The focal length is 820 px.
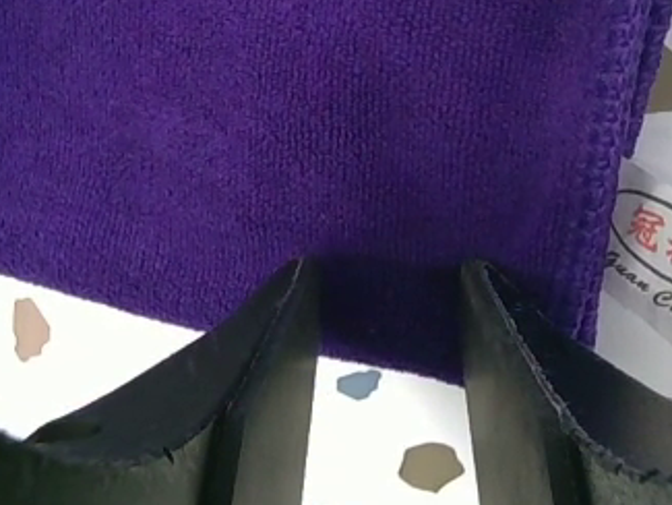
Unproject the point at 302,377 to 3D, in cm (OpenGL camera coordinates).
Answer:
(-0.5, -1.9, -12.6)

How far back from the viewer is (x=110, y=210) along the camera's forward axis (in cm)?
17.0

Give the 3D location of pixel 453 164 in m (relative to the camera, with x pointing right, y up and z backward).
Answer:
(0.020, 0.015, -0.136)

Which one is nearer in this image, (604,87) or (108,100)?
(604,87)

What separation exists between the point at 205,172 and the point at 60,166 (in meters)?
0.035

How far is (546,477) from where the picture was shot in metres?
0.067

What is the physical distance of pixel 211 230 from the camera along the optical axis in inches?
6.35

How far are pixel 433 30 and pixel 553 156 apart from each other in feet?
0.092

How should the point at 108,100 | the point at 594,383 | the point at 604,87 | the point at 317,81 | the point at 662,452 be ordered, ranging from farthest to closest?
1. the point at 108,100
2. the point at 317,81
3. the point at 604,87
4. the point at 594,383
5. the point at 662,452

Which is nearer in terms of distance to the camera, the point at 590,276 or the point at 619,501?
the point at 619,501

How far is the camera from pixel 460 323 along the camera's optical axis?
146mm

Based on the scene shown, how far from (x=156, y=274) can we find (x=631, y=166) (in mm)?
96

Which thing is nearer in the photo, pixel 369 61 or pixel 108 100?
pixel 369 61

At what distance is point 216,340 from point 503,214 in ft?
0.183

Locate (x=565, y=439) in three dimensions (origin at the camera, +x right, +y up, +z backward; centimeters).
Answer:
(2.0, -1.6, -7.0)

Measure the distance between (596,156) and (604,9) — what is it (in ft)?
0.073

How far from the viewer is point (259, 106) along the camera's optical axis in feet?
0.479

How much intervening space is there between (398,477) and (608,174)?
94mm

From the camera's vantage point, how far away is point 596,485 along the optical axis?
0.051 meters

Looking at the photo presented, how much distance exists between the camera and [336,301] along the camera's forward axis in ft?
0.514

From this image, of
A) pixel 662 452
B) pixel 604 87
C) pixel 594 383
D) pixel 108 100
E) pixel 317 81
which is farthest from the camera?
pixel 108 100

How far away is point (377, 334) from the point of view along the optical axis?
0.156 meters

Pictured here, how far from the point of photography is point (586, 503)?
0.178 ft
